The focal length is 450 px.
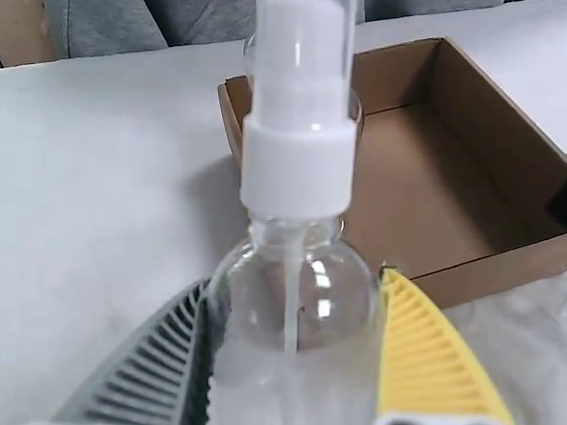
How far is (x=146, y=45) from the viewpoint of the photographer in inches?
17.31

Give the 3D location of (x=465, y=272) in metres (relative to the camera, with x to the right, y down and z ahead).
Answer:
(0.087, 0.029, 0.218)

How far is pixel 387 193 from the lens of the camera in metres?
0.304

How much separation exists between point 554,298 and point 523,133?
9.6 centimetres

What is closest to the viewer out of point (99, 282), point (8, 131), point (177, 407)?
point (177, 407)

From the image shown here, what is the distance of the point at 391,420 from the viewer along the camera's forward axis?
3.02 inches

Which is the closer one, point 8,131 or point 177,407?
point 177,407

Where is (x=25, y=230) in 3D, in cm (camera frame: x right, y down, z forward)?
(-16.6, 1.2, 29.1)

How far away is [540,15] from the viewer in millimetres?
447

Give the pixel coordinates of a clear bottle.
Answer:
(300, 249)

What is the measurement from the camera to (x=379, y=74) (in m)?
0.331

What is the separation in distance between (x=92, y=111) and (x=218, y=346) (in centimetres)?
31.8

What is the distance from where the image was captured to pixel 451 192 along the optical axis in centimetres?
30.2

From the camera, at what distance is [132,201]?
0.298m

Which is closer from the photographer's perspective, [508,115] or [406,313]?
[406,313]

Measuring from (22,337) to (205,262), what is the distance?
10.3 cm

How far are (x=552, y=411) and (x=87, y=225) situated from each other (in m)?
0.269

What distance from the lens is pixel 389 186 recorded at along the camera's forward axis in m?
0.308
